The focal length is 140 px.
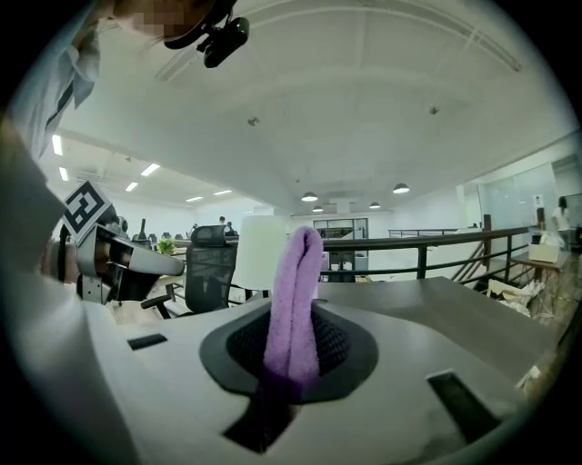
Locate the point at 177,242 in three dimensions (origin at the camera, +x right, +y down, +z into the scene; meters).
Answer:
(-1.325, 0.162, 1.289)

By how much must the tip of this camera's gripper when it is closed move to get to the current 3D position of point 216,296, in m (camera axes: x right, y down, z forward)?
(-0.529, 0.423, 0.721)

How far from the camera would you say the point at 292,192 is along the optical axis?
5.760 metres

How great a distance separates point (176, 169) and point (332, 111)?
303.5cm

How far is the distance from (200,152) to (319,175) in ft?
11.954

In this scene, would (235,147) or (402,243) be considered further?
(235,147)

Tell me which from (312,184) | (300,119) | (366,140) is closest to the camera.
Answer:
(300,119)

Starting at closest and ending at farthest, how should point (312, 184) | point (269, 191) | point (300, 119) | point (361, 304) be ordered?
point (361, 304) → point (300, 119) → point (269, 191) → point (312, 184)

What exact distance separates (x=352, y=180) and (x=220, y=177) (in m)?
4.381

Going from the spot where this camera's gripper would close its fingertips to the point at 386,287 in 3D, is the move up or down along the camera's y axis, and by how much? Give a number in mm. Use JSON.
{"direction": "down", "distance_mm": 280}

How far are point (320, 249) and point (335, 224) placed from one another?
23.780 feet

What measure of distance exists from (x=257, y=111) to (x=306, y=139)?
1.329 m

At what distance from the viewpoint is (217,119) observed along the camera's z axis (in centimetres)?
201.8

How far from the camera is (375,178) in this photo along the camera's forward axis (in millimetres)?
4452

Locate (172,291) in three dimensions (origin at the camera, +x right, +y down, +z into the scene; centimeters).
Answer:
(-172.8, 89.1, 147.1)

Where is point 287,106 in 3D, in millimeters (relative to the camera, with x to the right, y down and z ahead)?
(-104, -2318, 2074)

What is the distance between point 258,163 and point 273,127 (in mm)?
1159

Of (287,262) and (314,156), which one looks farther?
(314,156)

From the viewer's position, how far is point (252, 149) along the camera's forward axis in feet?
10.193

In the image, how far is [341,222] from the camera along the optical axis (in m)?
6.949

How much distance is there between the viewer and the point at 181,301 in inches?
59.71

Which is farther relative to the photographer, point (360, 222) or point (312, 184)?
point (360, 222)

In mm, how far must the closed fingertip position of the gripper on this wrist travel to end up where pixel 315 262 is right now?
40

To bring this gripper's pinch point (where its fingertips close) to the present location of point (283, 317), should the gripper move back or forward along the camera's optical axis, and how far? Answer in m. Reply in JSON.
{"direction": "back", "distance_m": 0.035}

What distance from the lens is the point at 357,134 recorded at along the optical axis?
106.64 inches

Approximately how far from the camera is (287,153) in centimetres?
340.2

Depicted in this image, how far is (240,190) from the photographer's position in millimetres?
3242
